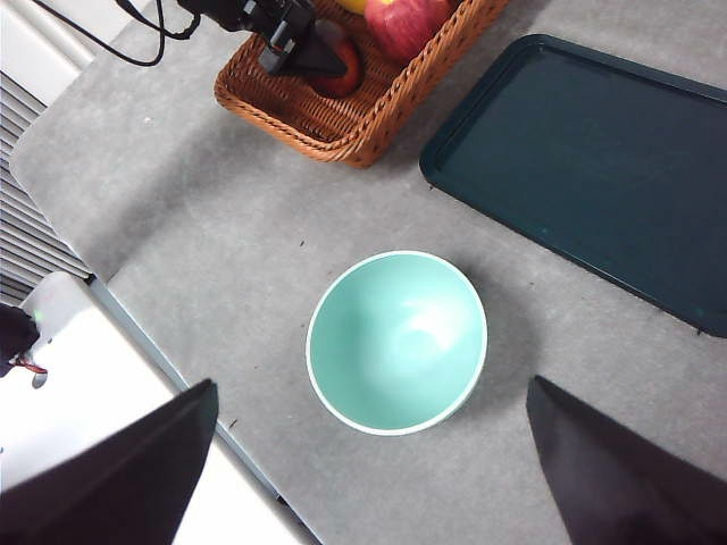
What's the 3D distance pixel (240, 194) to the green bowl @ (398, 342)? about 230 millimeters
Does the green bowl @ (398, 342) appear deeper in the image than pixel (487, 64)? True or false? false
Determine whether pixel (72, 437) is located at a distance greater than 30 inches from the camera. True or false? false
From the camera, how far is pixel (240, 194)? about 499 millimeters
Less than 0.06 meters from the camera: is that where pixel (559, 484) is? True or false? false
